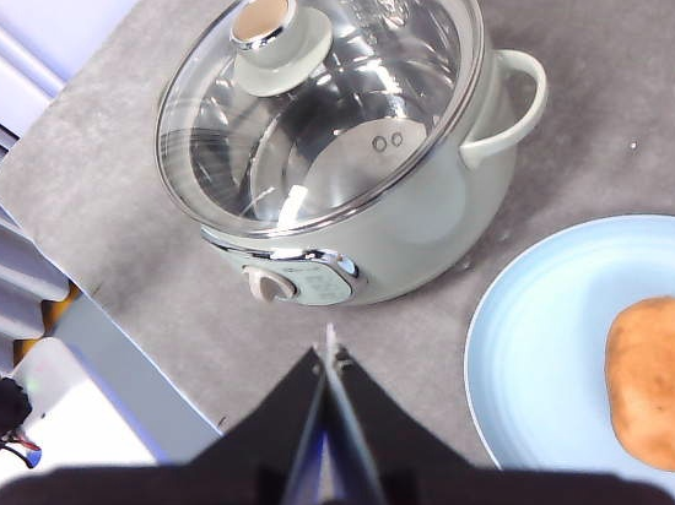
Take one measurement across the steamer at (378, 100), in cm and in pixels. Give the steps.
Actual span ~ 22.3 cm
Edges: (215, 247), (480, 10)
Span in the image = sqrt((480 - 215)**2 + (247 - 10)**2) = 356 px
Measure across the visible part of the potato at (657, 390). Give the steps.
Actual span ~ 9.0 cm
Edges: (657, 297), (657, 467)
Span in the image = 467 - 297 = 170 px
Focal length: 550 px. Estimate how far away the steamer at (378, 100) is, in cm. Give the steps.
Distance = focal length * actual span / span in the image = 550 * 22.3 / 356 = 34.5 cm
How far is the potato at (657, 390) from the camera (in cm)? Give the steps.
Distance = focal length * actual span / span in the image = 550 * 9.0 / 170 = 29.1 cm
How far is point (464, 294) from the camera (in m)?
0.408
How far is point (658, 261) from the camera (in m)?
0.352
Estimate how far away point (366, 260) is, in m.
0.352
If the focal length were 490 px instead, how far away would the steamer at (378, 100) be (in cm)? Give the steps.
Distance = focal length * actual span / span in the image = 490 * 22.3 / 356 = 30.7 cm
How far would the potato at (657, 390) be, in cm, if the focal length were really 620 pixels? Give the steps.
Distance = focal length * actual span / span in the image = 620 * 9.0 / 170 = 32.8 cm
